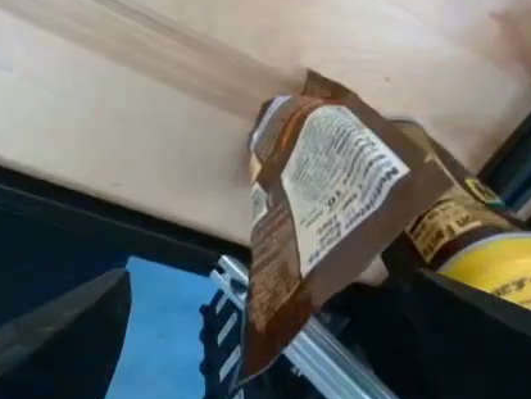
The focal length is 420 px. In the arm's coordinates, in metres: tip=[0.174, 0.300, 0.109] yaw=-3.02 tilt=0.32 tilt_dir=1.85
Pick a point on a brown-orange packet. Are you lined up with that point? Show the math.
Brown-orange packet: pixel (322, 203)
Where the gripper would land: (274, 287)
Offset right in the image ≈ 0.014 m
Offset up in the image ≈ 0.014 m
Image right, in the arm's axes = (cos(yaw), sin(yaw)) = (cos(-3.02), sin(-3.02)) = (-0.993, -0.121)
Image up, in the arm's axes = (-sin(yaw), cos(yaw)) = (0.121, -0.993)
Move = offset right × image right + offset up × image up = 0.014 × (-0.993, -0.121) + 0.014 × (0.121, -0.993) = (-0.012, -0.016) m
Target = tip + move = (0.174, 0.300) + (-0.012, -0.016) = (0.162, 0.284) m
Distance to move = √((-0.012)² + (-0.016)²) = 0.02000 m
Lined up (within 0.02 m)? 0.02000 ≥ 0.02, so no
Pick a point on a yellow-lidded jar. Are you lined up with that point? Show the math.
Yellow-lidded jar: pixel (502, 259)
Where the gripper would land: (274, 287)
Offset right in the image ≈ 0.067 m
Offset up in the image ≈ -0.002 m
Image right, in the arm's axes = (cos(yaw), sin(yaw)) = (cos(-3.02), sin(-3.02)) = (-0.993, -0.121)
Image up, in the arm's axes = (-sin(yaw), cos(yaw)) = (0.121, -0.993)
Move = offset right × image right + offset up × image up = 0.067 × (-0.993, -0.121) + (-0.002) × (0.121, -0.993) = (-0.067, -0.006) m
Target = tip + move = (0.174, 0.300) + (-0.067, -0.006) = (0.107, 0.294) m
Distance to move = √((-0.067)² + (-0.006)²) = 0.067 m
Lined up (within 0.02 m)? 0.067 ≥ 0.02, so no
